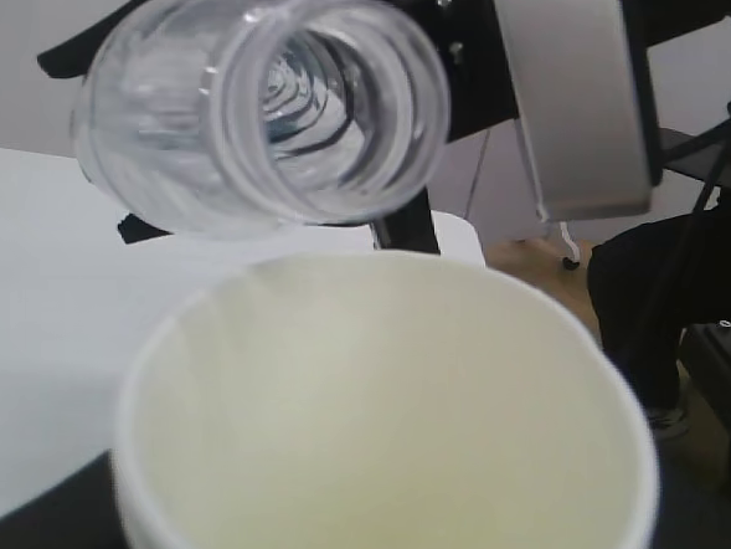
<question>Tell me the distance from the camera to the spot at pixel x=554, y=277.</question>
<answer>The depth is 222.3 centimetres.</answer>
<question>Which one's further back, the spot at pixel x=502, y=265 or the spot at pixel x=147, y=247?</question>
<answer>the spot at pixel x=502, y=265</answer>
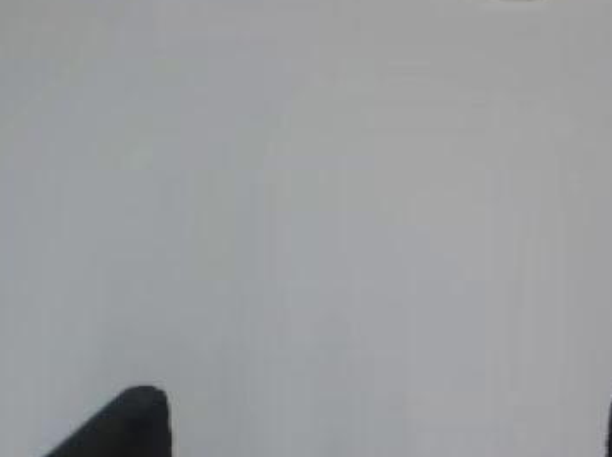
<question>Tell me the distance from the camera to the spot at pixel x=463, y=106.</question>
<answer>The depth is 48.3 centimetres.</answer>
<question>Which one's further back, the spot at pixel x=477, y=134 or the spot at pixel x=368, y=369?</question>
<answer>the spot at pixel x=477, y=134</answer>
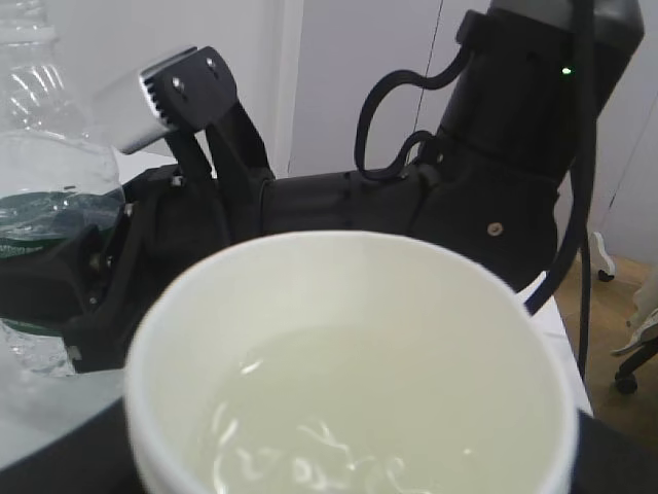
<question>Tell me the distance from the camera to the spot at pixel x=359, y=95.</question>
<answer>The depth is 149.2 centimetres.</answer>
